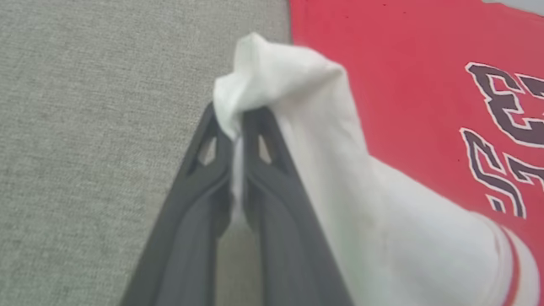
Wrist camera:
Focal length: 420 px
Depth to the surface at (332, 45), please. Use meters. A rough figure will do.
It's roughly 0.28 meters from the lens.
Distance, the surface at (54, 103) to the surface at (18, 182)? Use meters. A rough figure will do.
Approximately 0.04 meters.
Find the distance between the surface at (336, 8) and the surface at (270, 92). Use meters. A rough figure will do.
Approximately 0.26 meters.
